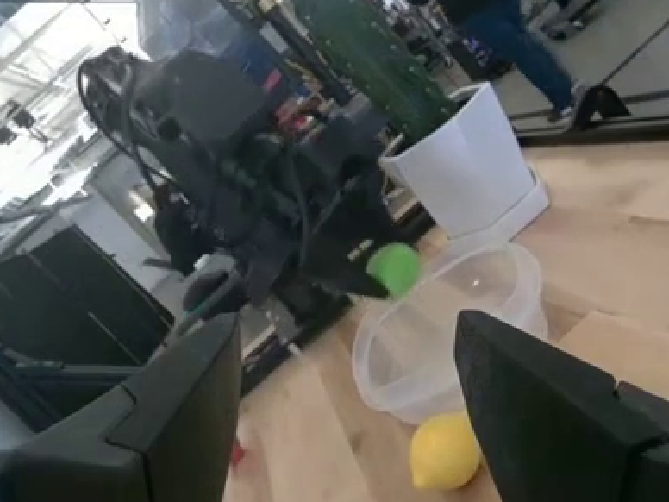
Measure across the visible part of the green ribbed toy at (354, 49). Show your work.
Actual size ≈ 7.0 cm
Edges: (335, 69), (385, 19)
Apparent size = √((385 - 335)² + (69 - 19)²) = 71 px
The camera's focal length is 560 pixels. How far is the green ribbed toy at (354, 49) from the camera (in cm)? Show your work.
Distance = focal length × actual size / apparent size = 560 × 7.0 / 71 = 55.2 cm
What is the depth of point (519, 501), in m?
0.083
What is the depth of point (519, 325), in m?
0.386
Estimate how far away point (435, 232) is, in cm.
75.4
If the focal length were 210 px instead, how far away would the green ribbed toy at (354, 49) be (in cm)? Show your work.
Distance = focal length × actual size / apparent size = 210 × 7.0 / 71 = 20.7 cm
